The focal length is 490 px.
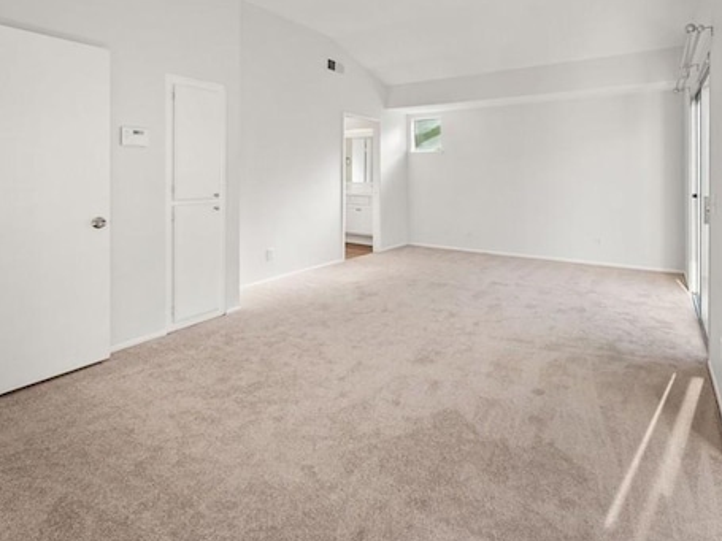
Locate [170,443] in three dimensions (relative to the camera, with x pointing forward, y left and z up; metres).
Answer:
(2.39, 0.89, -0.81)

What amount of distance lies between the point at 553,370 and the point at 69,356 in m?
3.12

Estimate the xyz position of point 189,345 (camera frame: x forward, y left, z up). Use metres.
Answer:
(3.81, 1.28, -0.56)

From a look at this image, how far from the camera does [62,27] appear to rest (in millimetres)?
3154

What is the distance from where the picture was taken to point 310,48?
610cm

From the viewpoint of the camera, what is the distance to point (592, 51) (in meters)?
5.75

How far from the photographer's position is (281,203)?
6.07 meters

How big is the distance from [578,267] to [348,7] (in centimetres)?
454

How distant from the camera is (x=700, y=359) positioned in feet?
10.6

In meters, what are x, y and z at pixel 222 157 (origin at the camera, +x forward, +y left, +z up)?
(4.41, 1.22, 1.01)

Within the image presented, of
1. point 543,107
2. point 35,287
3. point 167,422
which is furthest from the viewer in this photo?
point 543,107

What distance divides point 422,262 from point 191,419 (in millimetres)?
4952

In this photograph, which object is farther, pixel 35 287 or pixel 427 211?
pixel 427 211

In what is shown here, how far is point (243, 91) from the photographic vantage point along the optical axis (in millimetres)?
5349

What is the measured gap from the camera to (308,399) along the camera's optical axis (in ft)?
9.26

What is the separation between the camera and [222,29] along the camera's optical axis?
4288 millimetres

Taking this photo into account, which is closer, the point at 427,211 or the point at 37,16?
the point at 37,16

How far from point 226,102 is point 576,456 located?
390 cm

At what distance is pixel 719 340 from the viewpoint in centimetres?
264

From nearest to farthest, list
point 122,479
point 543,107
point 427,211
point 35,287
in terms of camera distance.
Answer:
point 122,479 < point 35,287 < point 543,107 < point 427,211

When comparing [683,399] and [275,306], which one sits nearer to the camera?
[683,399]

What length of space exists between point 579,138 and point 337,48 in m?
3.67

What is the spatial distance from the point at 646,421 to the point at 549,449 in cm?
64
